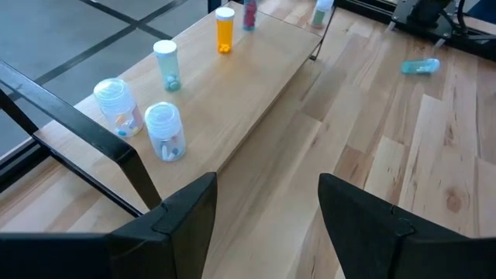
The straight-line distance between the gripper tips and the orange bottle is 31.2 centimetres.
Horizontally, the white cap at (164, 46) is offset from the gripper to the left.
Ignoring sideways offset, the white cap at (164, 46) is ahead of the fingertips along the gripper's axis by 20.9 centimetres.
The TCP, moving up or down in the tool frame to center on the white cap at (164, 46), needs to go 6.0 centimetres up.
